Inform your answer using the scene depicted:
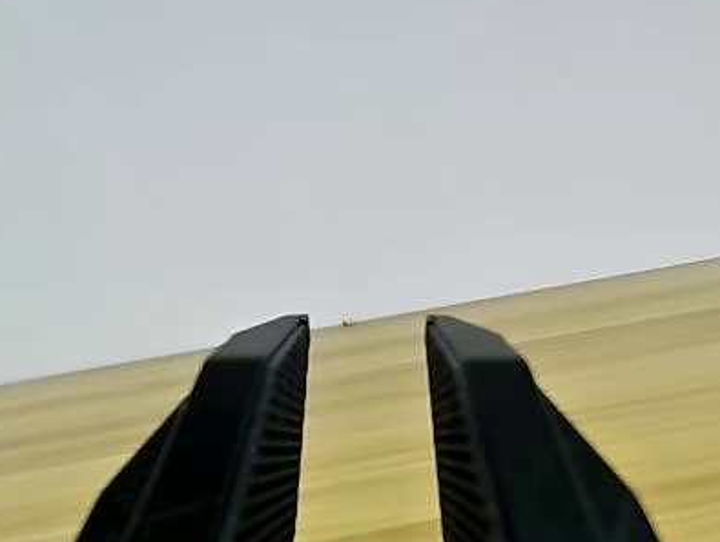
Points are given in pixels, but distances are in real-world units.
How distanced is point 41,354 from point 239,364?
2.426ft

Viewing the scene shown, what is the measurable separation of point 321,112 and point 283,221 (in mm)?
136

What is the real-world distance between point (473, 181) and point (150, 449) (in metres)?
0.646

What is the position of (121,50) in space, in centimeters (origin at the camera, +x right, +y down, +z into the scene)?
(-25.7, -23.7, 59.1)

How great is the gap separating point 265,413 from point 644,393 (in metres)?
0.426

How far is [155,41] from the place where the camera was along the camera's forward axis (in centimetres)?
59.0

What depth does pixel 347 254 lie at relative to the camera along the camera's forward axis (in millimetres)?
691

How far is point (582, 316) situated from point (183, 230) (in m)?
0.475

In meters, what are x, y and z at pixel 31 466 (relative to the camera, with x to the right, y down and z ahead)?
(-0.276, 0.164, 0.458)

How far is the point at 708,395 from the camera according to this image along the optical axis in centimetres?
40.5

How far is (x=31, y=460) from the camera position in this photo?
0.466 meters

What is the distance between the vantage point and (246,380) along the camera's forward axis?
0.070m

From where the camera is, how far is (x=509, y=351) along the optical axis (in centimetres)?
7.7

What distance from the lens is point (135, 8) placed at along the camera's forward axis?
0.579m

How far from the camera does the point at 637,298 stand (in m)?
0.668

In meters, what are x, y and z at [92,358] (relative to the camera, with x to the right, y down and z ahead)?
(-0.345, 0.113, 0.703)

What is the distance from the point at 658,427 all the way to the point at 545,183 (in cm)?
38.3

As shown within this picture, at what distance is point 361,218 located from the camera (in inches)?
26.70
